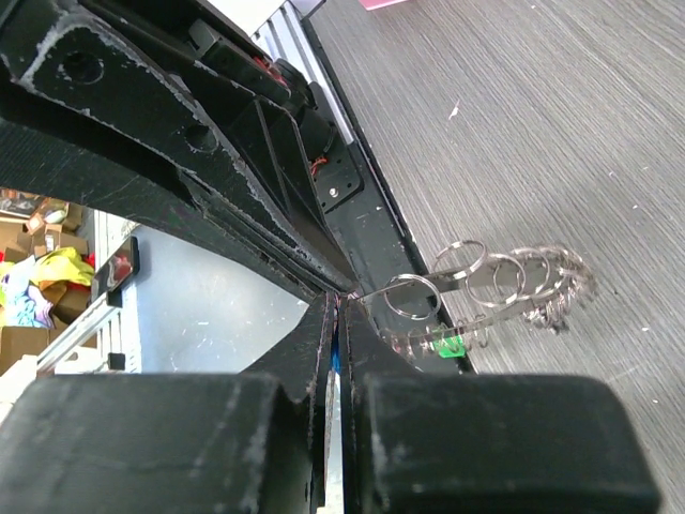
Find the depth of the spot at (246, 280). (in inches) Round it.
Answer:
Along the camera's viewing axis, the spot at (246, 280) is 22 inches out.
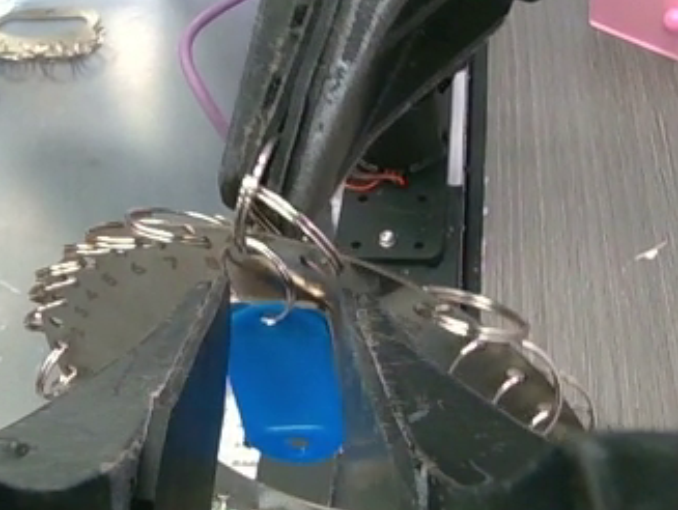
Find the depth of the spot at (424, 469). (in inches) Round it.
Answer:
Along the camera's viewing axis, the spot at (424, 469) is 3 inches out.
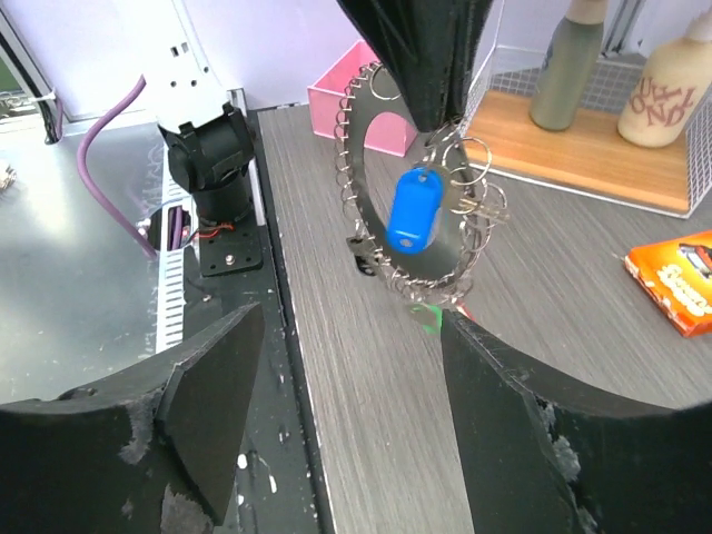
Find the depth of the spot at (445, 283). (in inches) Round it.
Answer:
Along the camera's viewing axis, the spot at (445, 283) is 10 inches out.
